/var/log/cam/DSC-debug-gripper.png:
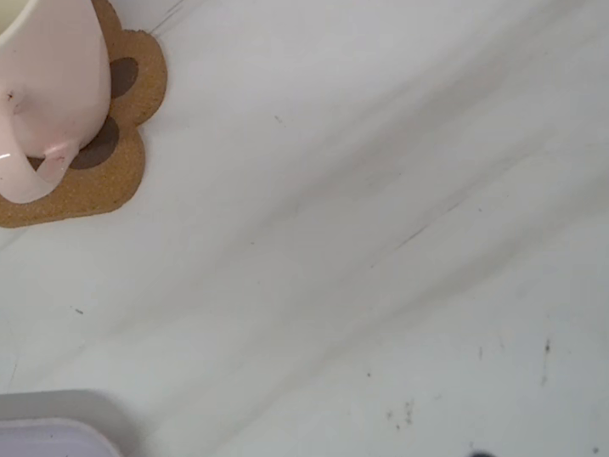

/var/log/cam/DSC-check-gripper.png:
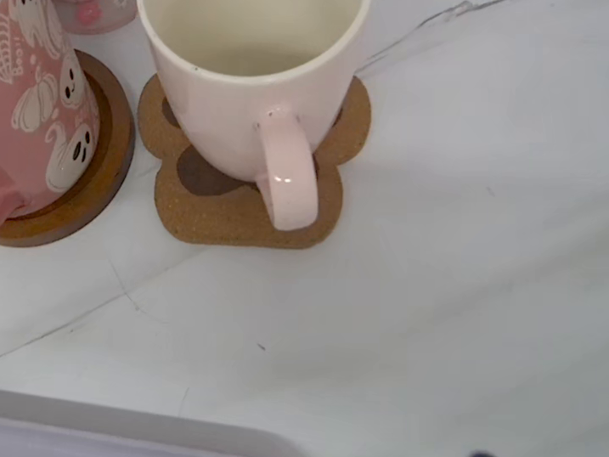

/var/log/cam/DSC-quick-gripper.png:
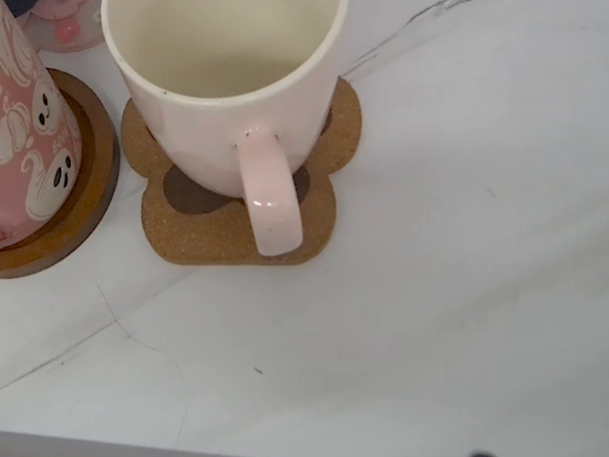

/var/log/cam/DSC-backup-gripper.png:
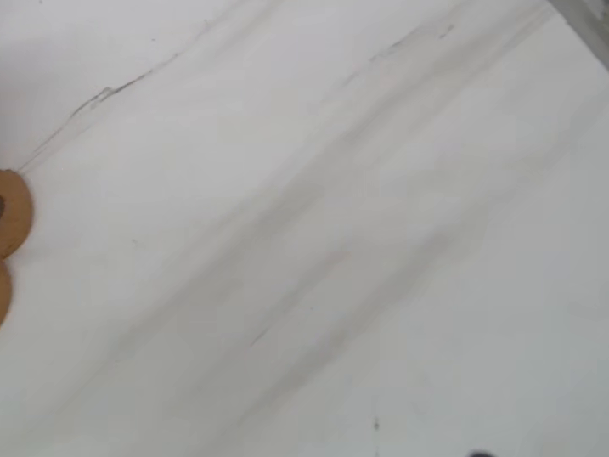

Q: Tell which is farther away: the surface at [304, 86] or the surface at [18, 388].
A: surface at [304, 86]
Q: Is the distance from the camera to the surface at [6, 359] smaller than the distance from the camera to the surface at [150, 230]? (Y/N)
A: Y.
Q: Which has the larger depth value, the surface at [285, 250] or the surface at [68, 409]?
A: surface at [285, 250]
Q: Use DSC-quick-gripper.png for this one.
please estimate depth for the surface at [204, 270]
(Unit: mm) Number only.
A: 262
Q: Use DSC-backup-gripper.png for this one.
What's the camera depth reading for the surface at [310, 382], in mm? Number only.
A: 269
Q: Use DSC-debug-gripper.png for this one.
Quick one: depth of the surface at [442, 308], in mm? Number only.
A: 250
